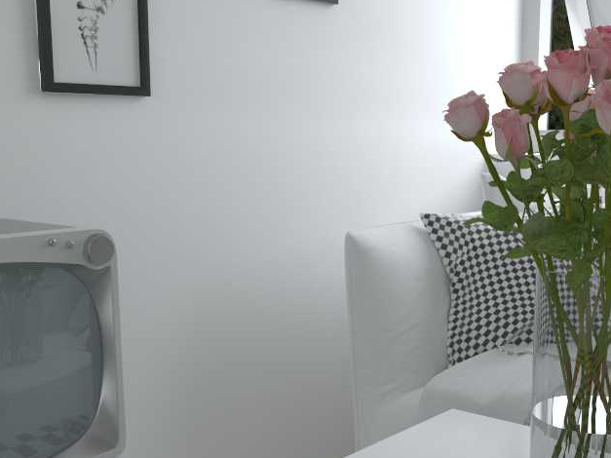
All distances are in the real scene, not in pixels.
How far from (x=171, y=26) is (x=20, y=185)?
47 cm

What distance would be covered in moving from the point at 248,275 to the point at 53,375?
2.75ft

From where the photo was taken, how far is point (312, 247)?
220 cm

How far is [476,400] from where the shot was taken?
172cm

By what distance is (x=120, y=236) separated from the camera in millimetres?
1767

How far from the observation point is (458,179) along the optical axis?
2.68 meters

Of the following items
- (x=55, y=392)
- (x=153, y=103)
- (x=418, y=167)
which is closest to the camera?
(x=55, y=392)

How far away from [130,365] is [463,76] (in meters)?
1.42

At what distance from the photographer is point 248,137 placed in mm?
2010

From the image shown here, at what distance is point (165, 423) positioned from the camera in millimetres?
1879

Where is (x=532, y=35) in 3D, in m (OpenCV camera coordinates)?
(0.76, -0.65, 2.88)

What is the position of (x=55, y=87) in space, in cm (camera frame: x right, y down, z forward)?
(-45, -26, 163)

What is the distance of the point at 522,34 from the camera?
9.54 ft

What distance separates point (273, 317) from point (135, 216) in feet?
1.57

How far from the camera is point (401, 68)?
2424 millimetres

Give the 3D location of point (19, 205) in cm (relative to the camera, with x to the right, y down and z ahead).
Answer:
(-51, -4, 160)

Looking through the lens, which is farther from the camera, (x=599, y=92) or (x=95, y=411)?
(x=95, y=411)

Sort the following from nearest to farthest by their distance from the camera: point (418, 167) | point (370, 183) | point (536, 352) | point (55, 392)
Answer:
point (536, 352), point (55, 392), point (370, 183), point (418, 167)

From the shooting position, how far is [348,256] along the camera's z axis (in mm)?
1949

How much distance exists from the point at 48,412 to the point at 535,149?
209 cm

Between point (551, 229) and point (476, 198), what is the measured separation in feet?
5.82

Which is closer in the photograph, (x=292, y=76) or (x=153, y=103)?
(x=153, y=103)

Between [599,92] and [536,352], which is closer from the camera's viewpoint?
[599,92]
